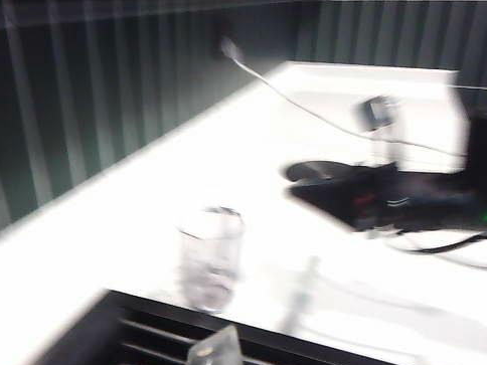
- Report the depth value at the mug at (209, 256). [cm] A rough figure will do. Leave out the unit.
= 49
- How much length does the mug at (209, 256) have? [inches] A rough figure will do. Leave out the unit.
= 5
